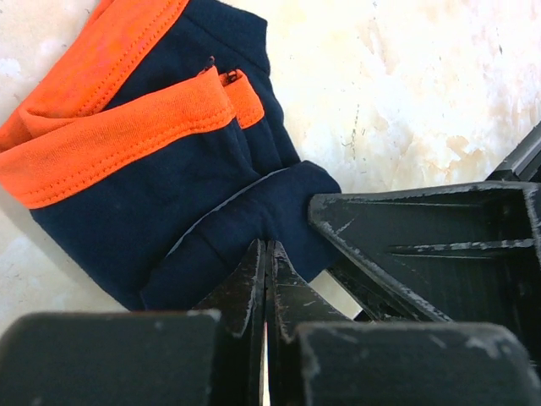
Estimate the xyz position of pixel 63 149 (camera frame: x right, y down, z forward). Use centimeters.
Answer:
(-6.2, -1.6, 10.7)

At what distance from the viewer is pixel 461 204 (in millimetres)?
145

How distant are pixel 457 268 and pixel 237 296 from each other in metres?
0.09

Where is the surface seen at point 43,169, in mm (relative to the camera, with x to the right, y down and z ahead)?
(-68, -10, 107)

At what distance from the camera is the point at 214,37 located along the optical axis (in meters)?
0.14

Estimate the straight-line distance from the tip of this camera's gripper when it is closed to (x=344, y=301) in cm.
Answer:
8.5

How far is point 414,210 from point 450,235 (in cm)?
1.6

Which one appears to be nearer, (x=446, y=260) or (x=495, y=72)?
(x=446, y=260)

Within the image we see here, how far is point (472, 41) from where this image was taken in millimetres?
283

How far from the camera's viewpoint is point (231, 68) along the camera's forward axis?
0.14 meters

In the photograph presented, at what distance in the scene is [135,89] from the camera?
0.13 meters

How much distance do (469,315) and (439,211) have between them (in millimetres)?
40

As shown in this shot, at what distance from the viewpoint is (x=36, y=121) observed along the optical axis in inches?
4.21

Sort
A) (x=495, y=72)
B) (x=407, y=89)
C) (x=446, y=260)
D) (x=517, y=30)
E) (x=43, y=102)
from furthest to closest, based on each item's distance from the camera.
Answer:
(x=517, y=30) > (x=495, y=72) > (x=407, y=89) > (x=446, y=260) > (x=43, y=102)

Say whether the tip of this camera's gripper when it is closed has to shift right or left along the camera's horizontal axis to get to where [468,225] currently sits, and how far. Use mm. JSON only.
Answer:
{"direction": "right", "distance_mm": 80}

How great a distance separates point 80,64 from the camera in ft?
0.39

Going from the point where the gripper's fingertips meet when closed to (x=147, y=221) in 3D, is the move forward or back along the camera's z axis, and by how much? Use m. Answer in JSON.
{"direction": "back", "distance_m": 0.020}

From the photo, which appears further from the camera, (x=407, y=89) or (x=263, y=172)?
(x=407, y=89)

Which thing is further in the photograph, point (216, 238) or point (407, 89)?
point (407, 89)

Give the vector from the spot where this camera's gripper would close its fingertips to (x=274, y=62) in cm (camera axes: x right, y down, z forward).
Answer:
(0.4, -8.8, 3.0)

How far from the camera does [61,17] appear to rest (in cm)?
12.7

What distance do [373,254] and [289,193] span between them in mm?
41

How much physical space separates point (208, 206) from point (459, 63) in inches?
9.32

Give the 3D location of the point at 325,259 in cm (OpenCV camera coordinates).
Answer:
(2.4, 2.5, 16.2)

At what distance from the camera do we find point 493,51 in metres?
0.30

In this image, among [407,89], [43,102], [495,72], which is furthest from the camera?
[495,72]

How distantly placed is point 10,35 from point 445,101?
0.26 meters
